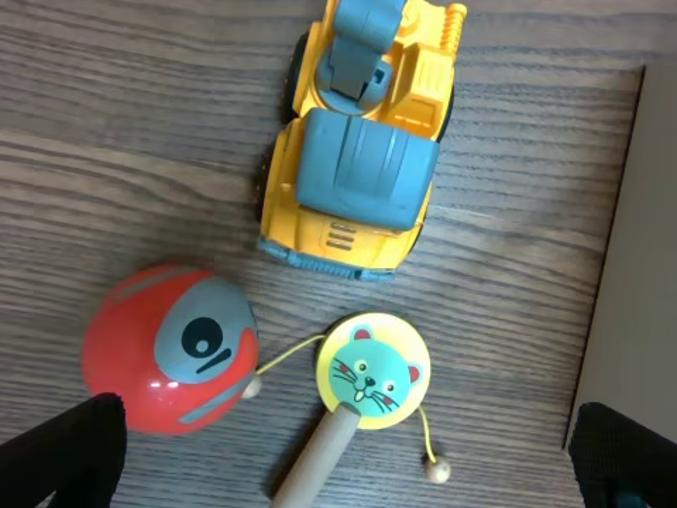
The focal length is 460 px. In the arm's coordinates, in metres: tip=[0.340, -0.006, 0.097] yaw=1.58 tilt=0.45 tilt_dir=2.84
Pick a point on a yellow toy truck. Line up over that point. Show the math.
Yellow toy truck: at (357, 71)
Where the gripper would land: (314, 323)
Offset right in the picture ≈ 0.008 m
Offset up in the picture ≈ 0.087 m
Picture right, in the arm's axes = (cos(yaw), sin(yaw)) = (cos(1.58), sin(1.58)) = (-0.009, 1.000)
Picture up, in the arm's axes = (-sin(yaw), cos(yaw)) = (-1.000, -0.009)
Move = offset right * picture right + offset up * picture up = 0.008 * (-0.009, 1.000) + 0.087 * (-1.000, -0.009) = (-0.087, 0.007) m
Target = tip + move = (0.340, -0.006) + (-0.087, 0.007) = (0.253, 0.001) m
Length of the move = sqrt((-0.087)^2 + 0.007^2) = 0.087 m
Lined up before the move (within 0.02 m)? 0.087 >= 0.02, so no
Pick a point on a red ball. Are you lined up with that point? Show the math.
Red ball: at (169, 345)
Where the gripper would land: (314, 323)
Offset right in the picture ≈ -0.048 m
Offset up in the picture ≈ 0.005 m (as if seen from straight overhead; perspective puts the point's pixel below the landing spot)
Picture right, in the arm's axes = (cos(yaw), sin(yaw)) = (cos(1.58), sin(1.58)) = (-0.009, 1.000)
Picture up, in the arm's axes = (-sin(yaw), cos(yaw)) = (-1.000, -0.009)
Move = offset right * picture right + offset up * picture up = -0.048 * (-0.009, 1.000) + 0.005 * (-1.000, -0.009) = (-0.005, -0.048) m
Target = tip + move = (0.340, -0.006) + (-0.005, -0.048) = (0.335, -0.054) m
Length of the move = sqrt((-0.005)^2 + (-0.048)^2) = 0.048 m
Lined up (within 0.02 m)? 0.048 >= 0.02, so no
